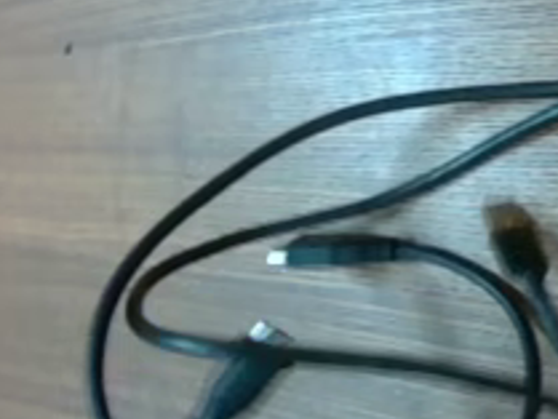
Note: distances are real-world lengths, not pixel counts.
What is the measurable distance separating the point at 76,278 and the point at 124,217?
0.157ft

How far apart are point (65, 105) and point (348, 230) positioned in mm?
192

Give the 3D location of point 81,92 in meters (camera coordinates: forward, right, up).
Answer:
(0.463, -0.095, 0.059)

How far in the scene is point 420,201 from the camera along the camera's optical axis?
1.065 feet

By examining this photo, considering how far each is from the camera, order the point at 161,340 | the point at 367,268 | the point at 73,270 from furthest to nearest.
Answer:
the point at 73,270 > the point at 161,340 > the point at 367,268

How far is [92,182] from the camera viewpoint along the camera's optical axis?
457mm

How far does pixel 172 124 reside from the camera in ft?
1.37

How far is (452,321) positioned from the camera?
0.32m

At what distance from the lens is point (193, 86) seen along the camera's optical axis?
0.41 m

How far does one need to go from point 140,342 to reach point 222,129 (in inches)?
4.41

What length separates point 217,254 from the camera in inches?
15.66

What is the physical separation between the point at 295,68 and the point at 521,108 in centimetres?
10.8

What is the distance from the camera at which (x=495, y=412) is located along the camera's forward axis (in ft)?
1.00

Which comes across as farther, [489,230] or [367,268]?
[367,268]

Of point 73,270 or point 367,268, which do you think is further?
point 73,270

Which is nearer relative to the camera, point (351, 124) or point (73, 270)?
point (351, 124)

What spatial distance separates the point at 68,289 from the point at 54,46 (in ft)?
0.41

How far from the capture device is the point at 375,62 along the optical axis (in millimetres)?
339

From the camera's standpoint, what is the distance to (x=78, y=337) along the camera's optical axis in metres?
0.47

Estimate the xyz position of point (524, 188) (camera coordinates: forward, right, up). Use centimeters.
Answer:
(29.4, 8.6, 0.7)

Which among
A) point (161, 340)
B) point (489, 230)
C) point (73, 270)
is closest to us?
point (489, 230)

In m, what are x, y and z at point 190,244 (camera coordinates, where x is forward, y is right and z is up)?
(0.409, -0.037, -0.015)

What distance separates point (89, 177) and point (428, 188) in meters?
0.20
